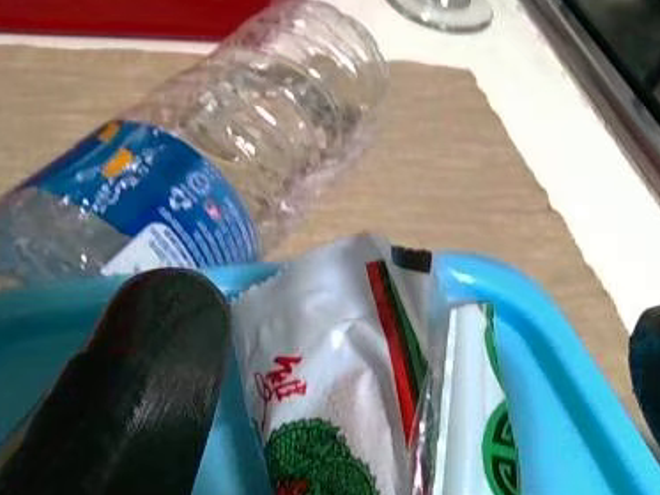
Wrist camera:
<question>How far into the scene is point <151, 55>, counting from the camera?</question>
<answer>31.0 cm.</answer>
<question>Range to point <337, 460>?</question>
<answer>10.5 cm.</answer>
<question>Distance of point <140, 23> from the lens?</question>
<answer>31.2 cm.</answer>
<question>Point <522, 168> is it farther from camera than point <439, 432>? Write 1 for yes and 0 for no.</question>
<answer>1</answer>
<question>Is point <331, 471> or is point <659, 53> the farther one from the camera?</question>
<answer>Point <659, 53>.</answer>
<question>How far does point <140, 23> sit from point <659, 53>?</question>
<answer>27.8 cm.</answer>
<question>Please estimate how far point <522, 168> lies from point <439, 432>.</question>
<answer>23.8 cm.</answer>
